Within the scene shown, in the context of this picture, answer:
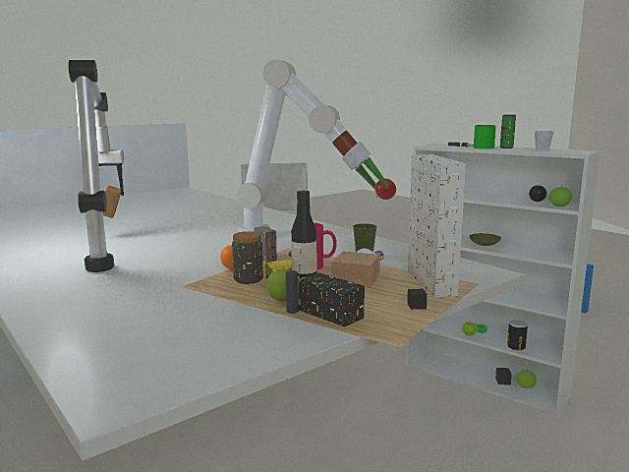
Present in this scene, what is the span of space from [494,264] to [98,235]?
1.694 m

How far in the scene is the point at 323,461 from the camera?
190.4cm

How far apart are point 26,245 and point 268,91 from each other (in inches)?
35.65

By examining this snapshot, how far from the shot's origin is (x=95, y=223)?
1410 millimetres

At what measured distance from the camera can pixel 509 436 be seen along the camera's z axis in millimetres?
2039

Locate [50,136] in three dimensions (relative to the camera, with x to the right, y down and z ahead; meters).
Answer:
(-1.158, -0.438, 2.365)

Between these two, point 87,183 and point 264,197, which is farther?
point 264,197

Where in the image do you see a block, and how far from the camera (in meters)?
(417,299), 1.148 meters

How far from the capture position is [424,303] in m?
1.151

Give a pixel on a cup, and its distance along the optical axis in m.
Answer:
(365, 236), 1.486 m

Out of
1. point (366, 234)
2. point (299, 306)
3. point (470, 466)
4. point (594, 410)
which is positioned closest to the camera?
point (299, 306)

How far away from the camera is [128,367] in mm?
916

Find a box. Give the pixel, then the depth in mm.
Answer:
[267,243], 1488 mm

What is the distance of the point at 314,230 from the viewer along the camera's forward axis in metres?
1.260

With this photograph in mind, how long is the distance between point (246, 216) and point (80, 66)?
0.646 meters

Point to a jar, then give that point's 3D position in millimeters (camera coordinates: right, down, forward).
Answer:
(248,257), at (-160, 51, 1301)

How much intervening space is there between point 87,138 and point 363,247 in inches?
30.74

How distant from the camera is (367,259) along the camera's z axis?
1.324 metres

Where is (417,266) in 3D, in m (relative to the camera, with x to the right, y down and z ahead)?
(0.254, 0.076, 1.330)

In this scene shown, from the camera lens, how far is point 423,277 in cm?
129.2

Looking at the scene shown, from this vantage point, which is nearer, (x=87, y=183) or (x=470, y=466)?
(x=87, y=183)
